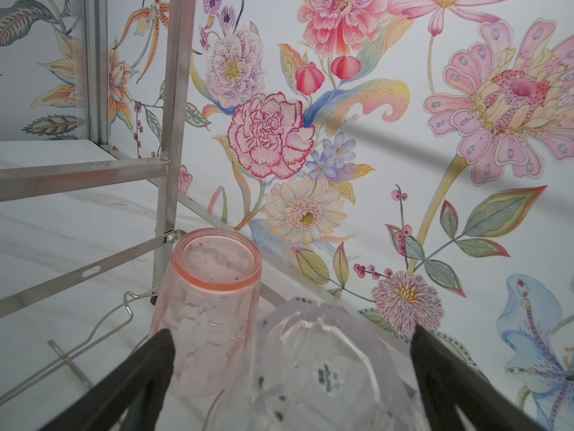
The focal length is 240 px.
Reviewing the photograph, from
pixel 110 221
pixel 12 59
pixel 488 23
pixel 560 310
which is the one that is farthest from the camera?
pixel 12 59

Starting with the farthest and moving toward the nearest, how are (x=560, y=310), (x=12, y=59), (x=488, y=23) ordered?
1. (x=12, y=59)
2. (x=560, y=310)
3. (x=488, y=23)

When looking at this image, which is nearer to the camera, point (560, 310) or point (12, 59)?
point (560, 310)

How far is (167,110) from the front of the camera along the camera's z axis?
185 mm

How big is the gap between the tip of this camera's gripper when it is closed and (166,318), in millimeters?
86

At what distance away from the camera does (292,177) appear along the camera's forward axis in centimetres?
38.4

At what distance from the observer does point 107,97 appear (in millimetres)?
549

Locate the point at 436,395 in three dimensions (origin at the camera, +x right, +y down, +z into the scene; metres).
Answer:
(0.050, 0.057, 0.083)

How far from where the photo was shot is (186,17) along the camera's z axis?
0.550ft

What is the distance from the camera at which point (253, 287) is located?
14.6 centimetres

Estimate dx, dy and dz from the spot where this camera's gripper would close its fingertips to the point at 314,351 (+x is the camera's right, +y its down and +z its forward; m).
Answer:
(0.012, 0.008, 0.008)

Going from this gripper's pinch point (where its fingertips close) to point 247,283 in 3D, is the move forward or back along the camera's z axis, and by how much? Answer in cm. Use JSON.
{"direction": "forward", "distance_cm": 4.8}

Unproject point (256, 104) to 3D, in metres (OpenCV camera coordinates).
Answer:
(-0.049, -0.169, 0.385)

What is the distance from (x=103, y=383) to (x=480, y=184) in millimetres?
354

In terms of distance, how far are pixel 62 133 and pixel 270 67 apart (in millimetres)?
515

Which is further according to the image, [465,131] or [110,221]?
[110,221]

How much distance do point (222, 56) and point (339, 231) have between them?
32.9 centimetres

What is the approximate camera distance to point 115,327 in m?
0.232

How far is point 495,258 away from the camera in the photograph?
0.287 m

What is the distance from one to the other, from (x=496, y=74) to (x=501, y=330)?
0.924ft

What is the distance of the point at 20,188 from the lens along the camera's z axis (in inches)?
5.15

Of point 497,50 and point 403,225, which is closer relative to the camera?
point 497,50

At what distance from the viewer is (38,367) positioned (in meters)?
0.191

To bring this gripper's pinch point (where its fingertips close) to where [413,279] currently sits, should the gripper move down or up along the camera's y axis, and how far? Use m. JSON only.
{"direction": "down", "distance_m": 0.036}

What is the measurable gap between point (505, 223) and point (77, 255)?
0.495m

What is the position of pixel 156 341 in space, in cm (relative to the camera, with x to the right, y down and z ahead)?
(-4.6, 4.1, 8.7)

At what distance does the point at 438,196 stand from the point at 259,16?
34.6 cm
